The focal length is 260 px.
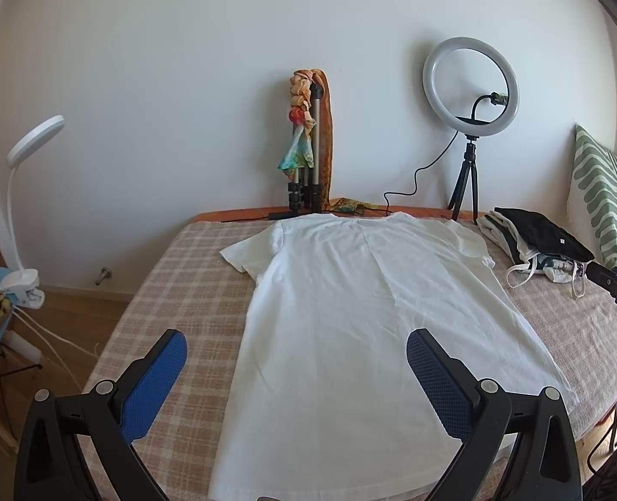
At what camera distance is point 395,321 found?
311 mm

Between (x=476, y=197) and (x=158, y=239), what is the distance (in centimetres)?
88.8

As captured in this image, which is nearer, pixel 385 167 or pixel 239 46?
pixel 239 46

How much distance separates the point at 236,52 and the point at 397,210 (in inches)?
21.51

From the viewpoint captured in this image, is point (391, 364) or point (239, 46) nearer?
point (391, 364)

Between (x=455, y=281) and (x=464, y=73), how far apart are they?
525 mm

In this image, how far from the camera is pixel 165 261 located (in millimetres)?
444

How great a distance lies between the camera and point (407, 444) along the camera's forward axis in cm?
17.9

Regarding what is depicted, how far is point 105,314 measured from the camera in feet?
2.532

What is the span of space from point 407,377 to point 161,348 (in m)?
0.247

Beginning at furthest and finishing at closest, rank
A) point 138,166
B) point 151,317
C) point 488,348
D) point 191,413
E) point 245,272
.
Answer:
point 138,166
point 245,272
point 151,317
point 488,348
point 191,413

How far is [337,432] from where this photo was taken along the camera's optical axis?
197 mm

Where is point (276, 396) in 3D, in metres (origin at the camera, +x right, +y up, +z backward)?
(-0.030, -0.142, -0.225)

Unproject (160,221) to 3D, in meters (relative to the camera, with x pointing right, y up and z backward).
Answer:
(-0.420, 0.084, -0.659)

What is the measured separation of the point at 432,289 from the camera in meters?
0.361

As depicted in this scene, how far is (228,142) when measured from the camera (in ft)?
1.841

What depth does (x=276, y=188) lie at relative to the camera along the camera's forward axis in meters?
0.629

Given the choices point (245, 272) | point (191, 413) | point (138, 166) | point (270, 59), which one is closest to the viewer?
point (191, 413)

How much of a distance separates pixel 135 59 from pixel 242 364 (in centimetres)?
71.8

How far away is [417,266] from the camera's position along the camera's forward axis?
0.413 metres

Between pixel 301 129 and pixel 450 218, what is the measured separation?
1.411ft

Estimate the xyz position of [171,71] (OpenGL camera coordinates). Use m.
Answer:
(-0.319, 0.428, -0.450)

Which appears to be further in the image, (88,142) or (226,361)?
(88,142)
